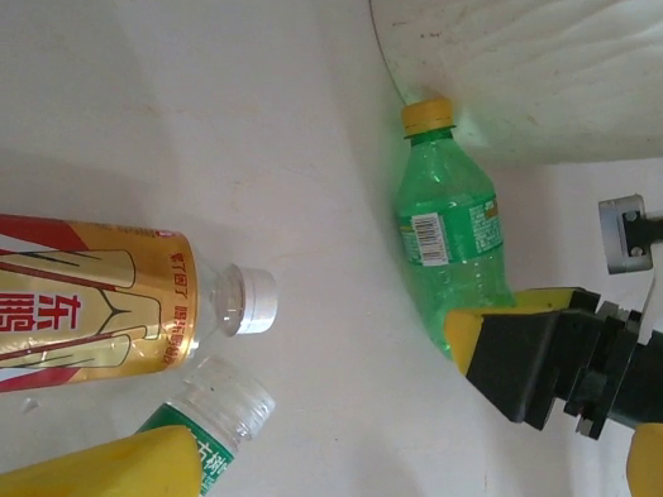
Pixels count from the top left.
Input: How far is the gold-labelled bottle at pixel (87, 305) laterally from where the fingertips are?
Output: left by 11 cm
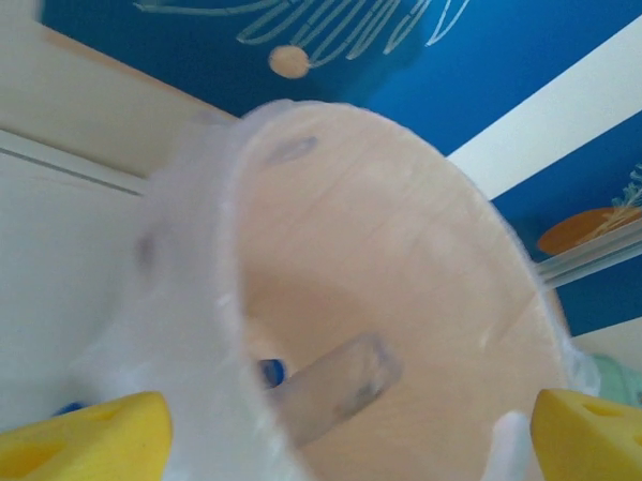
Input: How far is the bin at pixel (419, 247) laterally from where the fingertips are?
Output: right by 6 cm
